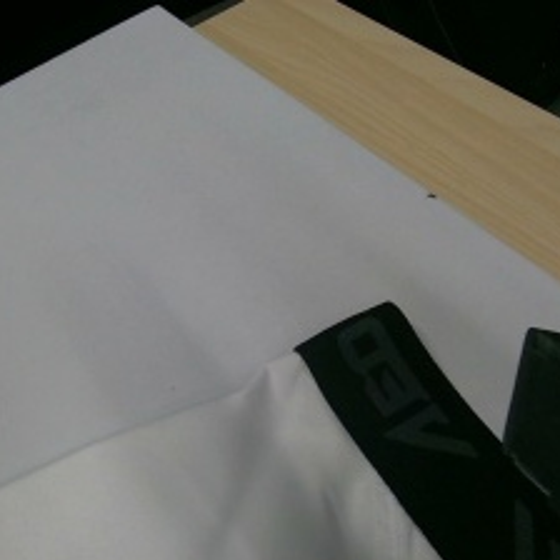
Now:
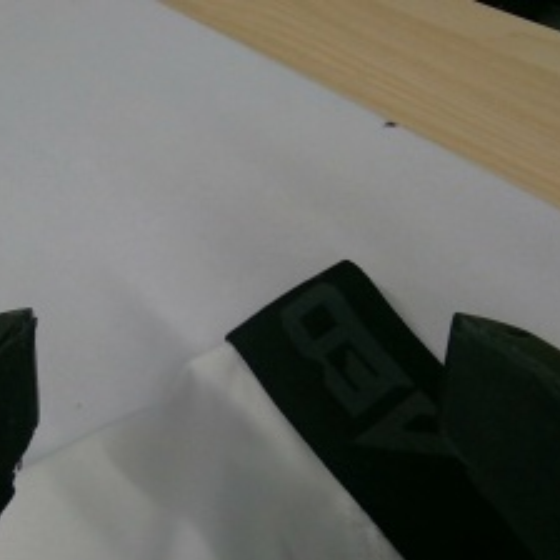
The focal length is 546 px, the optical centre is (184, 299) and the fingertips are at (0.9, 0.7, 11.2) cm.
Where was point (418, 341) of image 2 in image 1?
[437, 367]
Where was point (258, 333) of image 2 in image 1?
[319, 348]
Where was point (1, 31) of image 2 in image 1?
[114, 75]
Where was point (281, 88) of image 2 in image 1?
[345, 155]
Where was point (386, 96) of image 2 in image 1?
[430, 167]
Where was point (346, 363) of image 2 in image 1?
[382, 378]
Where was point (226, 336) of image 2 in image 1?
[294, 347]
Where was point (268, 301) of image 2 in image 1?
[327, 325]
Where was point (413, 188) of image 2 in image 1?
[445, 250]
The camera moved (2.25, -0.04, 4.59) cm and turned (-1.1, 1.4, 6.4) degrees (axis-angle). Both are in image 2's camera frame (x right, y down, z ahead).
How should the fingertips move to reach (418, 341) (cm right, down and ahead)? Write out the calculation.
In image 1: (437, 367)
Lens distortion: small
With the camera's turn undone = (437, 367) rotated by (1.1, -1.4, -6.4) degrees = (426, 328)
Disparity in y = 328 - 341 = -13 px
Pixels from centre = 328 - 299 = 29 px
Depth = (focal length × move down - pixels from centre × move ahead) / disparity = (546 × (-0.04) - 29 × 4.59) / (-13) = (-21.84 - 133.11) / (-13) = -154.95 / (-13) = 11.9 cm
Right of the camera = (x - centre x) × depth / focal length = (418 - 184) × 11.9 / 546 = 5.1 cm
Down from the camera = (y - centre y) × depth / focal length = (341 - 299) × 11.9 / 546 = 0.9 cm
From the fingertips = (right, down, depth) - fingertips = (5.1, 0.9, 11.9) - (0.9, 0.7, 11.2) = (4.2, 0.2, 0.7) cm
Between the fingers? maybe
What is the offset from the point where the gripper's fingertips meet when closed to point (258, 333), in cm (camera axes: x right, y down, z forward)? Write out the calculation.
In image 1: (319, 348)
Lens distortion: small
With the camera's turn undone = (319, 348) rotated by (1.1, -1.4, -6.4) degrees = (309, 323)
Disparity in x = 309 - 258 = 51 px
Pixels from centre = 309 - 184 = 125 px
Depth = (focal length × move right - pixels from centre × move ahead) / disparity = (546 × 2.25 - 125 × 4.59) / 51 = (1228.5 - 573.75) / 51 = 654.75 / 51 = 12.8 cm
Right of the camera = (x - centre x) × depth / focal length = (258 - 184) × 12.8 / 546 = 1.7 cm
Down from the camera = (y - centre y) × depth / focal length = (333 - 299) × 12.8 / 546 = 0.8 cm
From the fingertips = (right, down, depth) - fingertips = (1.7, 0.8, 12.8) - (0.9, 0.7, 11.2) = (0.8, 0.1, 1.6) cm
Between the fingers? no
